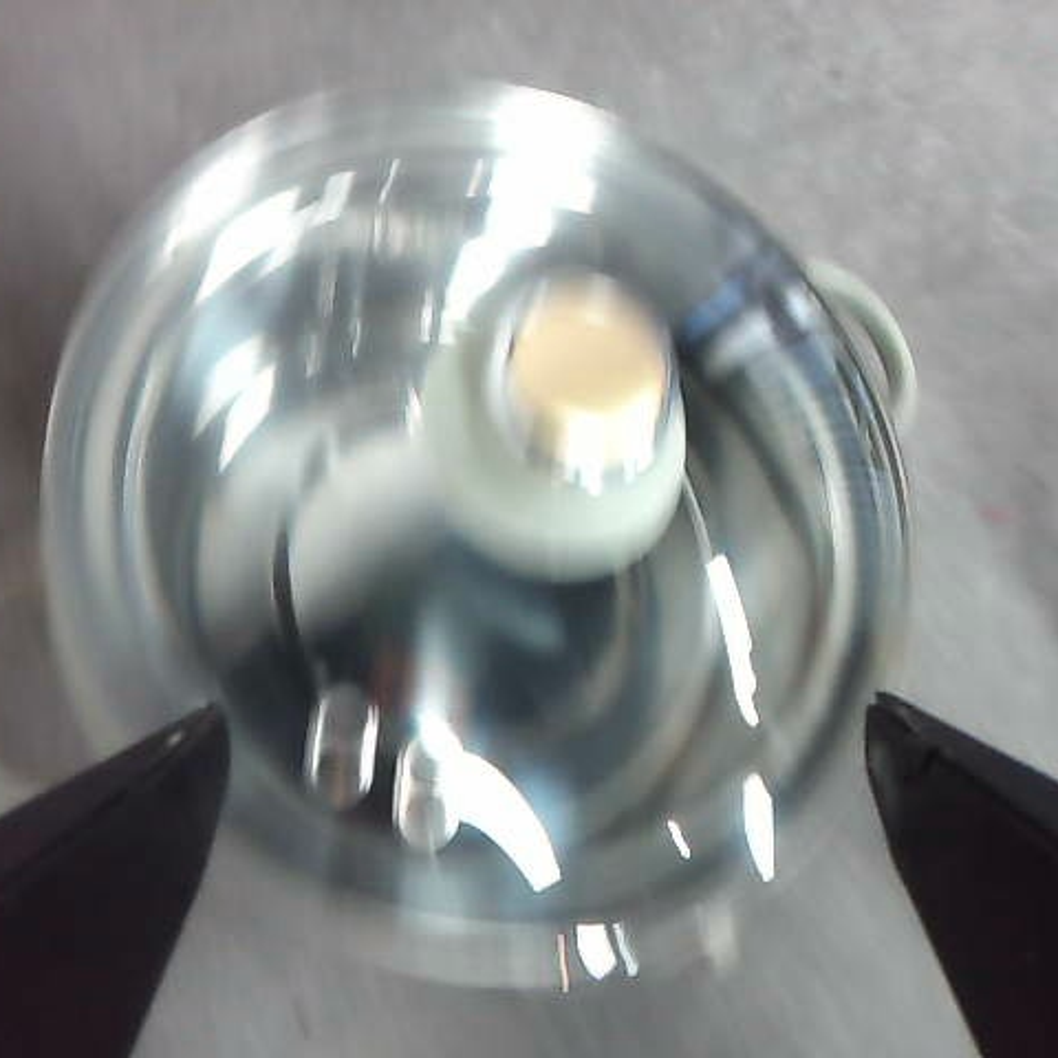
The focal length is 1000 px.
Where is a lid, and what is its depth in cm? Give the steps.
Pixel: (470, 532)
Opposite edges: (89, 293), (836, 745)
Size in the image = sqrt((836 - 89)**2 + (745 - 293)**2) = 873 px
True size ~ 24.4 cm
Distance from the camera = focal length * true size / size in the image = 1000 * 24.4 / 873 = 27.9 cm
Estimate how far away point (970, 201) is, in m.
0.559
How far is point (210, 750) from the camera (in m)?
0.124
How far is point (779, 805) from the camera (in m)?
0.290
